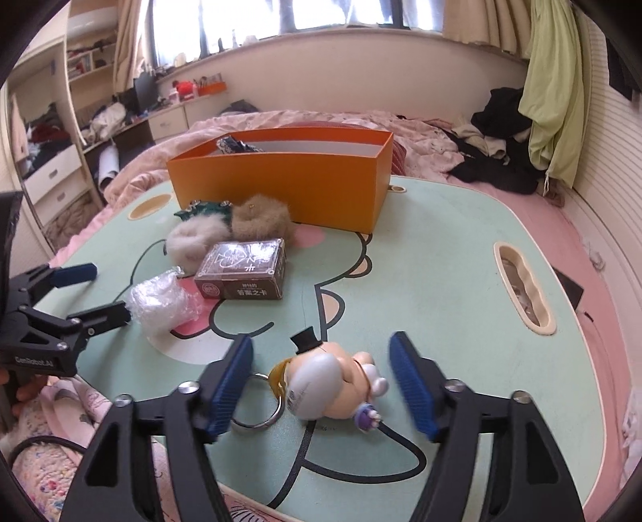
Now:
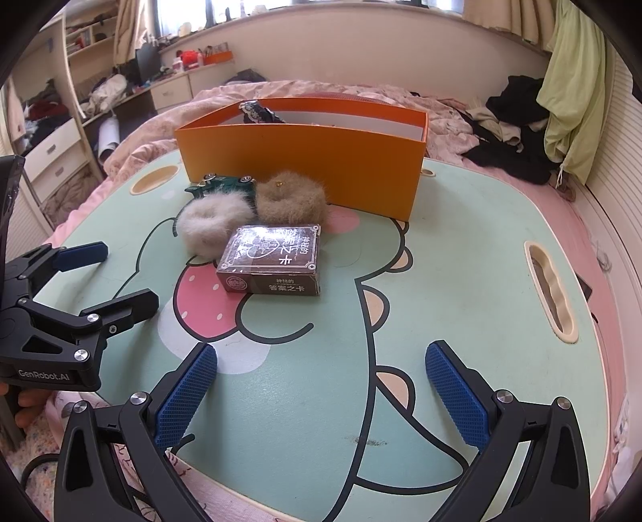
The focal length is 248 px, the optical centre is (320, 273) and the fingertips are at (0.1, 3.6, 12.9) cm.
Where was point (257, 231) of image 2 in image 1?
[230, 246]
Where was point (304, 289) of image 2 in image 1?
[266, 293]
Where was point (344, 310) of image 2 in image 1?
[302, 311]
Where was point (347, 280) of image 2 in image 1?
[308, 286]
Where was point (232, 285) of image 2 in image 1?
[207, 292]
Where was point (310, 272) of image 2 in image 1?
[269, 276]
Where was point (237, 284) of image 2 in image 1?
[211, 290]
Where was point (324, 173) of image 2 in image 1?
[295, 195]
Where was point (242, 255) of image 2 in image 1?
[216, 266]
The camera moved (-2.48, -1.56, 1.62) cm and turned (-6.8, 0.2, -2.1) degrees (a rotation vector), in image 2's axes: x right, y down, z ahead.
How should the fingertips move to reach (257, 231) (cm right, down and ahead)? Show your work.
Same point in image 1: (230, 246)
Lens distortion: too large to triangulate
Depth ≈ 14.6 cm
Right of the camera ≈ -3.8 cm
Down from the camera ≈ -2.6 cm
Offset = (right, down, depth) - fingertips = (-3.8, -2.6, 14.6) - (0.1, 3.6, 12.9) = (-3.9, -6.2, 1.7) cm
Would closing now pinch that exact spot? no
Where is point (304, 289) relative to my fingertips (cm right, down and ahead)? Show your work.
Same point in image 1: (266, 293)
Lens distortion: small
Without the rotation = (266, 293) rotated by (6.8, -0.2, 2.1) degrees = (265, 262)
Shift in x = 265 - 304 = -39 px
Pixels from centre = 265 - 320 = -55 px
Depth = (focal length · move right - pixels from centre · move ahead) / shift = (248 · (-2.48) - (-55) · 1.62) / (-39) = (-615.04 - (-89.1)) / (-39) = -525.94 / (-39) = 13.5 cm
Right of the camera = (x - centre x) · depth / focal length = (304 - 320) · 13.5 / 248 = -0.9 cm
Down from the camera = (y - centre y) · depth / focal length = (289 - 273) · 13.5 / 248 = 0.9 cm
Offset = (right, down, depth) - fingertips = (-0.9, 0.9, 13.5) - (0.1, 3.6, 12.9) = (-1.0, -2.7, 0.6) cm
Would closing now pinch that exact spot? no
